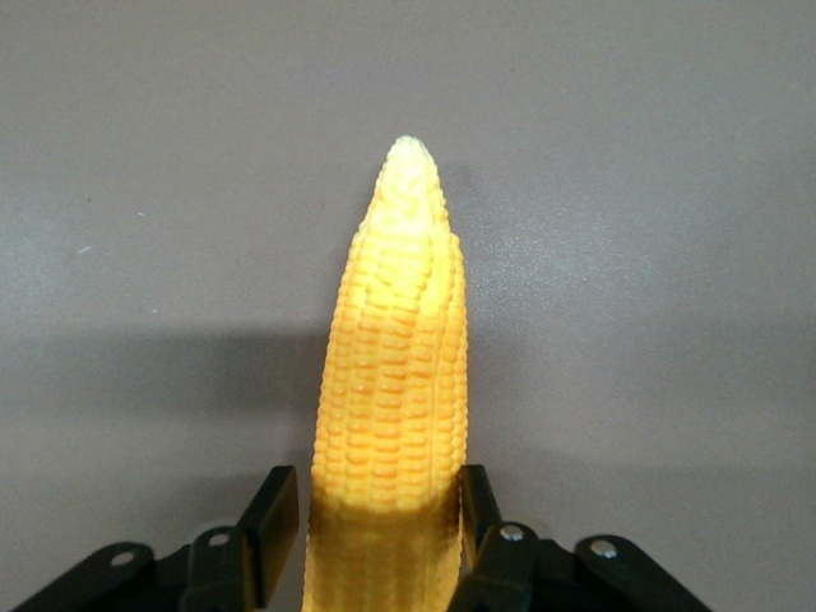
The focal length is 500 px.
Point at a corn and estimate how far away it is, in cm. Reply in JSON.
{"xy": [384, 548], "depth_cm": 13.4}
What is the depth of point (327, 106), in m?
0.17
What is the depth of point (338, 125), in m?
0.17
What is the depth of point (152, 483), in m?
0.17
